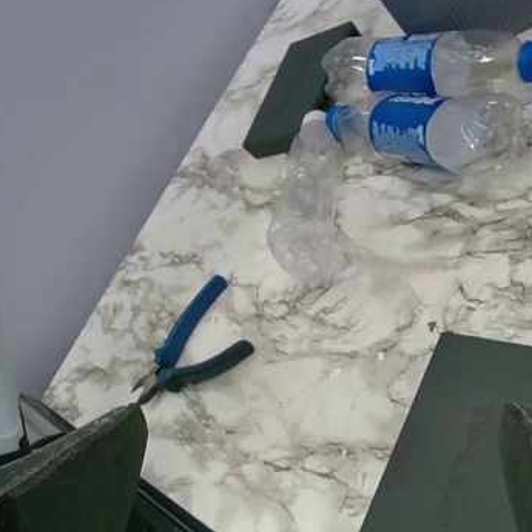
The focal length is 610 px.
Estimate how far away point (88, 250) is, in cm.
81.5
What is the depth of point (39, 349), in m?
0.796
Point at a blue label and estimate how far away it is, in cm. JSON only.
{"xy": [401, 119], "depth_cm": 48.2}
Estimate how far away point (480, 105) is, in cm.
44.0
